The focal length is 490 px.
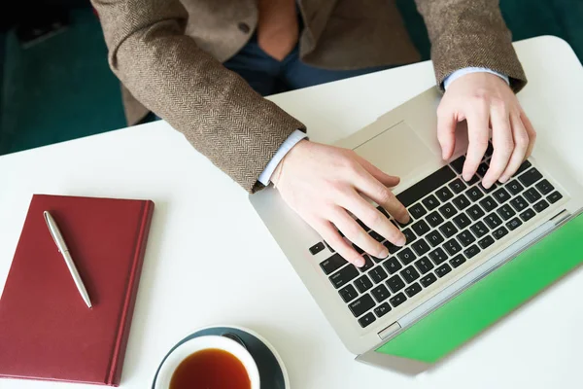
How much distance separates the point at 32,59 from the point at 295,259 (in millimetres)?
1098

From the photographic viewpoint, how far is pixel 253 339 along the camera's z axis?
53 cm

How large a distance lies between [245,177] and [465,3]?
395 millimetres

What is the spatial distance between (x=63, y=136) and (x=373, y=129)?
876 millimetres

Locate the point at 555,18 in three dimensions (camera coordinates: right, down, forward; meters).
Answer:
(0.65, -0.44, 1.22)

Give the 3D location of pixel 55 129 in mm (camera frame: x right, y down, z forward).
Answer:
(-586, -161, 1224)

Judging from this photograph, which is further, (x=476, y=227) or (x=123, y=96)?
(x=123, y=96)

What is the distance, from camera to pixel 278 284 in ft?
1.91

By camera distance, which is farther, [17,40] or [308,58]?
[17,40]

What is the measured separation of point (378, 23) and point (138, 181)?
0.55 m

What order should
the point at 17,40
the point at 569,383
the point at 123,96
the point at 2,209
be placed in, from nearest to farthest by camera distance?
the point at 569,383 < the point at 2,209 < the point at 123,96 < the point at 17,40

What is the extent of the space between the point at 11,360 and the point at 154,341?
152 millimetres

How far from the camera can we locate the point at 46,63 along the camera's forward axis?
1.31 m

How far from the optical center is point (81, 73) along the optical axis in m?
1.29

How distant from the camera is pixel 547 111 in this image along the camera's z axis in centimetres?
68

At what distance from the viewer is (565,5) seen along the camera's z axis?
3.98 ft

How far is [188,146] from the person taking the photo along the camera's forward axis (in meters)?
0.68

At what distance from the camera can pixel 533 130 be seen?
0.63 metres

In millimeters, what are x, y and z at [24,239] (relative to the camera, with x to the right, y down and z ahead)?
(-323, 55, 597)

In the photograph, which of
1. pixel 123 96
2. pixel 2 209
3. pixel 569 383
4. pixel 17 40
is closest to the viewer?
pixel 569 383

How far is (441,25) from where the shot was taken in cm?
70

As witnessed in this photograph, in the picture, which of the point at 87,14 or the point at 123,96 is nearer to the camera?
the point at 123,96

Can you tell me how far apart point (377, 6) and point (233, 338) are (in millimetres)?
702
